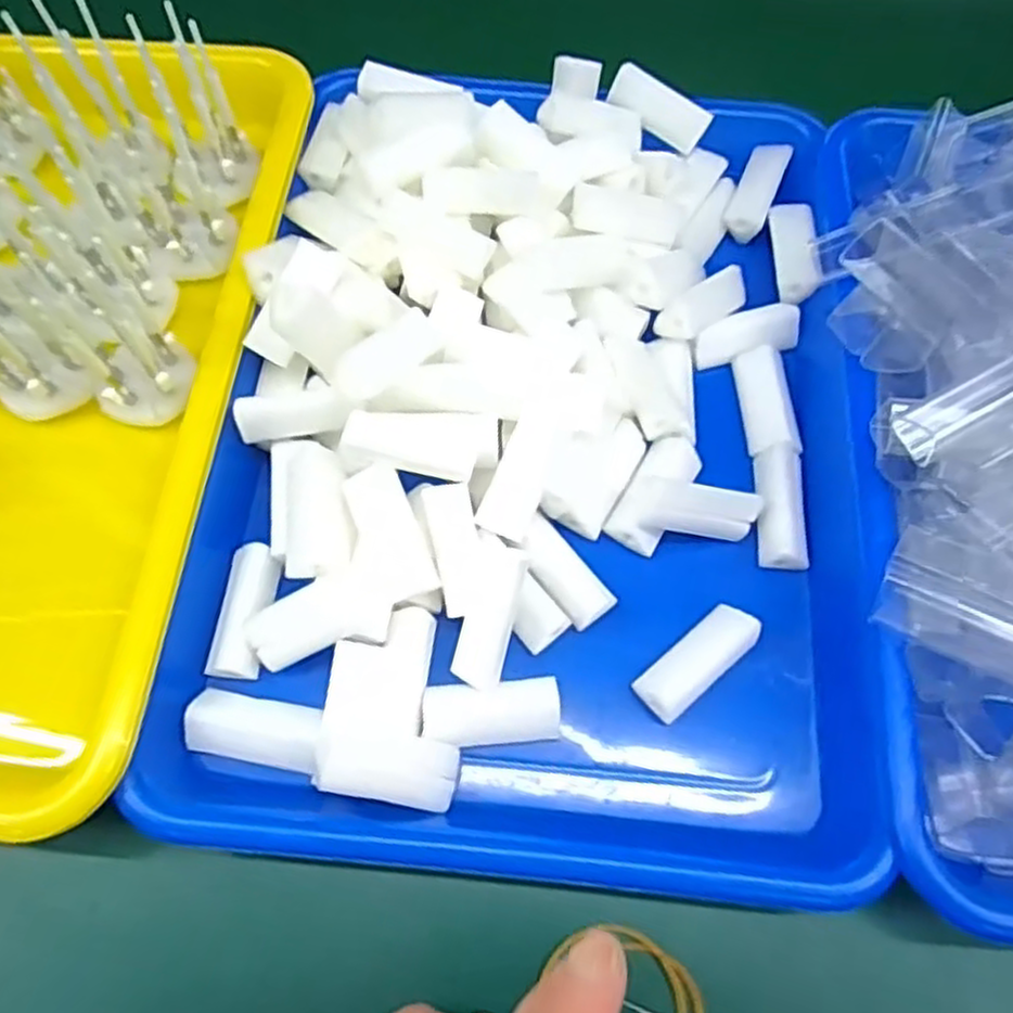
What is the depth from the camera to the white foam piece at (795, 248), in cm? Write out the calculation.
Edge pixels: (787, 204), (800, 303)
True span across the line of sight ~ 4.3 cm
Apparent span = sqrt((800 - 787)**2 + (303 - 204)**2) = 100 px
Focal length ~ 790 px
Distance = focal length * true span / apparent span = 790 * 4.3 / 100 = 34.0 cm
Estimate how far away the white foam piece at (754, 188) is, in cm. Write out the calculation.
Edge pixels: (776, 144), (736, 242)
True span across the line of sight ~ 4.8 cm
Apparent span = sqrt((776 - 736)**2 + (242 - 144)**2) = 106 px
Distance = focal length * true span / apparent span = 790 * 4.8 / 106 = 35.8 cm
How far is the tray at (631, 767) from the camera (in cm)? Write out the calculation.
Edge pixels: (705, 100), (705, 903)
True span across the line of sight ~ 30.2 cm
Apparent span = 903 - 100 = 803 px
Distance = focal length * true span / apparent span = 790 * 30.2 / 803 = 29.7 cm
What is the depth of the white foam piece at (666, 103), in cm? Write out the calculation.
Edge pixels: (613, 80), (702, 137)
True span across the line of sight ~ 4.7 cm
Apparent span = sqrt((702 - 613)**2 + (137 - 80)**2) = 106 px
Distance = focal length * true span / apparent span = 790 * 4.7 / 106 = 35.0 cm
